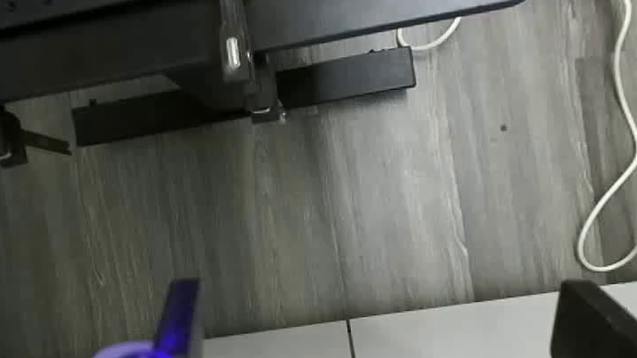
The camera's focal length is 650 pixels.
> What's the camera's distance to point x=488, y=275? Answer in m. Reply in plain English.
In camera coordinates, point x=488, y=275 has a depth of 1.38m.
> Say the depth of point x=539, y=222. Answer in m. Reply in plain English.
Point x=539, y=222 sits 1.39m from the camera.
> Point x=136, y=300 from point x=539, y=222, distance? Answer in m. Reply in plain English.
Measured in 3D, the distance from point x=136, y=300 to point x=539, y=222 is 0.85m.
